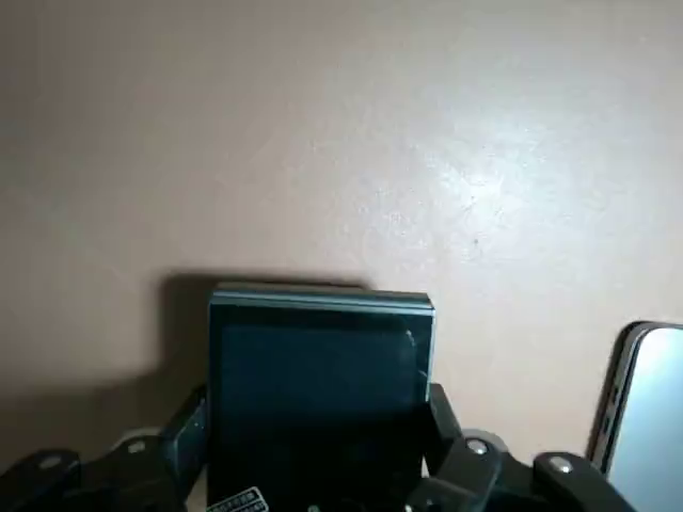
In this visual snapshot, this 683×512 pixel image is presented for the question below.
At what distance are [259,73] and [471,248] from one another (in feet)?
0.34

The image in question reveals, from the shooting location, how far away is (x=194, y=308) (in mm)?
166

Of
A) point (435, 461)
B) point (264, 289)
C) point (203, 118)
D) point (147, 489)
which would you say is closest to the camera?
point (147, 489)

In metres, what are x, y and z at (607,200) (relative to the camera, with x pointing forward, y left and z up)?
(0.164, -0.106, 0.025)

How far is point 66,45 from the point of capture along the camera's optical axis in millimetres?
148

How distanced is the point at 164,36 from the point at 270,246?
8.5 centimetres

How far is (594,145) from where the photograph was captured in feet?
0.53

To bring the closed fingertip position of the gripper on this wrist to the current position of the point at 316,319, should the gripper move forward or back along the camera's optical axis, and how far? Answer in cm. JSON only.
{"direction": "back", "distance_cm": 2.2}

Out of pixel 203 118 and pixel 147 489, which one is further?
pixel 203 118

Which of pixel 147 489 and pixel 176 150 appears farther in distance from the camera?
pixel 176 150

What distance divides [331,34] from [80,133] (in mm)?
100

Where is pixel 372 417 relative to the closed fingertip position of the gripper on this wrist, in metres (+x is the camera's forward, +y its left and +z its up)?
(-0.018, -0.018, -0.001)

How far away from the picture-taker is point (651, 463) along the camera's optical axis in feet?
0.58

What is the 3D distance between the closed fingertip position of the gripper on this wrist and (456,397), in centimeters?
6.0

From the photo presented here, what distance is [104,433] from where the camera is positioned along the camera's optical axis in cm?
17.3

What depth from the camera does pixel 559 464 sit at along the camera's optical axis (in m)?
0.09

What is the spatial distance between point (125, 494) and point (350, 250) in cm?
10.9

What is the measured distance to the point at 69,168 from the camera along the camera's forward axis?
6.12 inches

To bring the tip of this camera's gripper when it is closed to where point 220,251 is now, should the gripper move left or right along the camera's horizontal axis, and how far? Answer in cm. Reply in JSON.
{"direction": "left", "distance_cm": 4.0}

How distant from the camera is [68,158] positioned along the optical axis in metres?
0.15

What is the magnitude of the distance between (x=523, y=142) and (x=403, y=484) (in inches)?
5.23

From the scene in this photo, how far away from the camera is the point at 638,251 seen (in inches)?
6.61

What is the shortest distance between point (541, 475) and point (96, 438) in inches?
6.73

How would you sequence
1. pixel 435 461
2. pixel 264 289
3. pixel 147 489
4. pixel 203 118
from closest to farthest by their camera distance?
pixel 147 489 < pixel 435 461 < pixel 264 289 < pixel 203 118

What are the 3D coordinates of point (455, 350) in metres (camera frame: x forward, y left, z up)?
(0.172, -0.046, -0.037)

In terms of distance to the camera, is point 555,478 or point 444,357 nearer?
point 555,478

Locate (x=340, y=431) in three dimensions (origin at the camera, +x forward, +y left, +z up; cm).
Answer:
(13.8, 0.1, -5.7)
